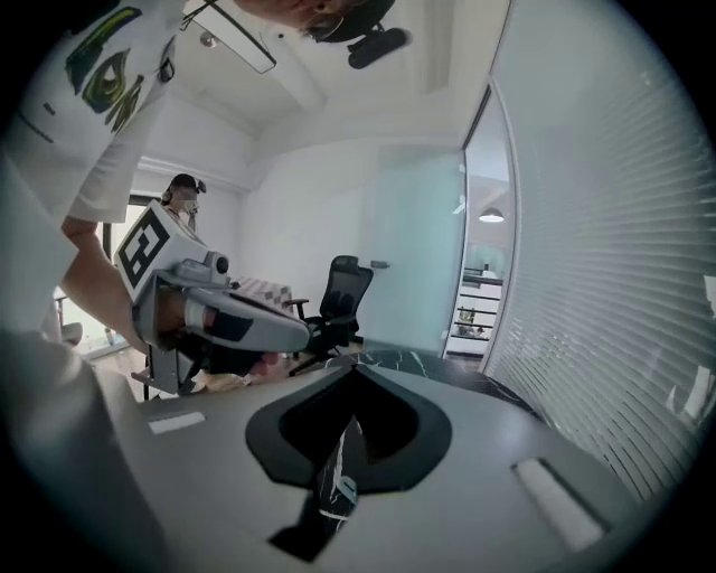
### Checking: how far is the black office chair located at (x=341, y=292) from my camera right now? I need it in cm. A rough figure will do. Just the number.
162

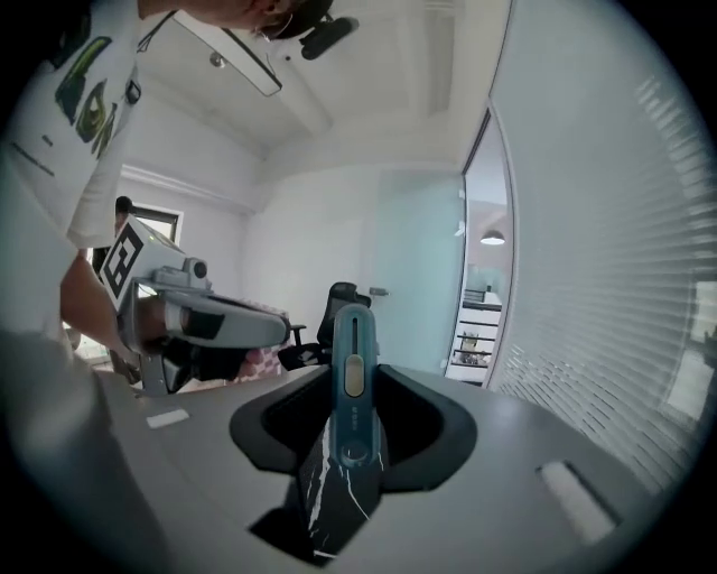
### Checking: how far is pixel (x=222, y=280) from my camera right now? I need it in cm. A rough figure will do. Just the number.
216

